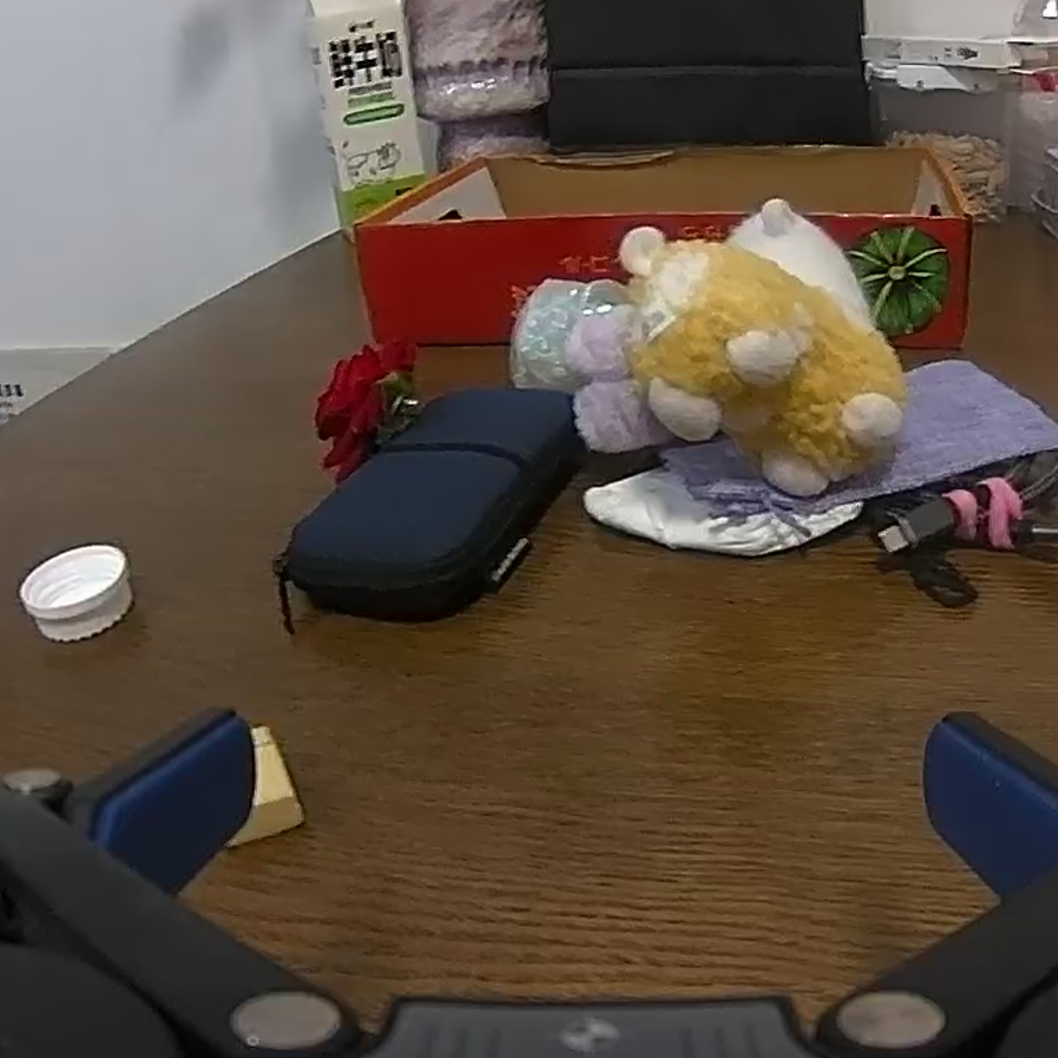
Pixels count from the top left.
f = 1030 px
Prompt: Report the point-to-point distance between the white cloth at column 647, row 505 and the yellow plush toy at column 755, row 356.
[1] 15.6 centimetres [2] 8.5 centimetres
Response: [2]

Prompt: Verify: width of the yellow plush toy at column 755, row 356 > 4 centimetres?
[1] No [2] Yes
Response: [2]

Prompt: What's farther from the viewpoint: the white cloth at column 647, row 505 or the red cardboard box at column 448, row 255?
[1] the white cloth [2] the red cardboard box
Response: [2]

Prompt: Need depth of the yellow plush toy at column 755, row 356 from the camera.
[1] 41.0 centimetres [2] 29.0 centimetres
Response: [2]

